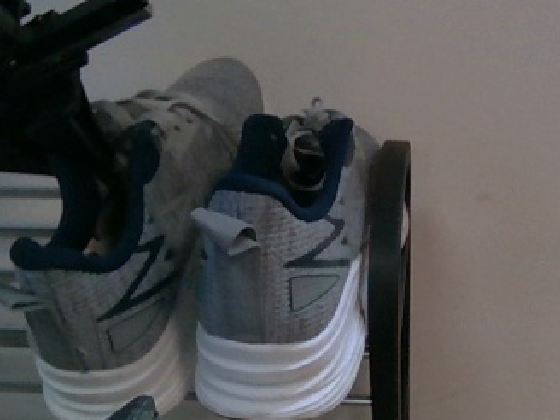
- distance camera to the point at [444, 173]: 53.8cm.
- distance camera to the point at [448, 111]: 51.3cm.
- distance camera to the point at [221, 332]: 29.4cm.
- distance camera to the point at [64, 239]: 31.9cm.
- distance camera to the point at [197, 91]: 40.7cm.
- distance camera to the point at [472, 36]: 48.2cm.
